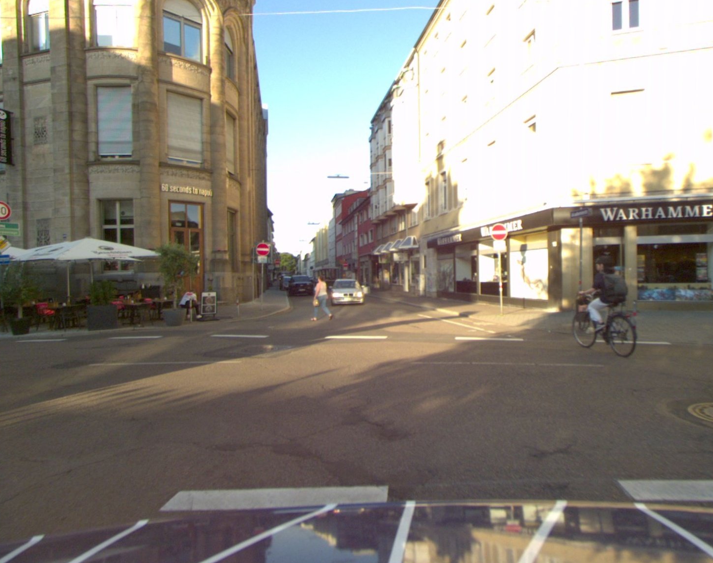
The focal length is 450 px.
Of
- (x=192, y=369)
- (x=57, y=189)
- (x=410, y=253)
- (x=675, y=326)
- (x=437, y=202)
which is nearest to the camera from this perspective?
(x=192, y=369)

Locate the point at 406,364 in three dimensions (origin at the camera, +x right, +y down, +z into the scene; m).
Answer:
(0.93, 1.46, 7.79)

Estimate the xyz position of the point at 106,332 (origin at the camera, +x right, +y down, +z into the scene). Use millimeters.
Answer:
(-7848, 1628, 15447)

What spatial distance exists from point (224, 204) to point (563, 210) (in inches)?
680

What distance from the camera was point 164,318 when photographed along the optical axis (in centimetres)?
1897

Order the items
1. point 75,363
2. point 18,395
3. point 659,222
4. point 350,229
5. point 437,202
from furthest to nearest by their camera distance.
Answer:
point 350,229
point 437,202
point 659,222
point 75,363
point 18,395

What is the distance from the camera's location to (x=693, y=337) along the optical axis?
976 cm

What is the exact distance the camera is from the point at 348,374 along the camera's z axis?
724 cm

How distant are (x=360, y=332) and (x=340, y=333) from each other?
0.57 m

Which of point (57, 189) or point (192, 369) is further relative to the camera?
point (57, 189)

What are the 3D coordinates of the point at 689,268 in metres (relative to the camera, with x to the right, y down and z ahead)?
(13.49, -0.55, 16.41)

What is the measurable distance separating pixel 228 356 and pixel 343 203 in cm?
6491

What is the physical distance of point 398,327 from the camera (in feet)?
43.6

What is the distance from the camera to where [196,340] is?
11.8 m

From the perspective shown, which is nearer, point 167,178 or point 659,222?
point 659,222

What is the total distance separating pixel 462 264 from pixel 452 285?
1.46 metres

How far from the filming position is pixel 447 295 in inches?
1023

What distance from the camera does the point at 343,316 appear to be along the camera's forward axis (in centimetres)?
1843

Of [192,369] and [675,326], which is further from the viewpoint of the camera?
[675,326]

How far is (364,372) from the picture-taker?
23.9 feet

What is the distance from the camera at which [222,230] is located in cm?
2460

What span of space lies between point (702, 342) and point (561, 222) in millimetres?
6074

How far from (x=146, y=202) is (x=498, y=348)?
19169mm
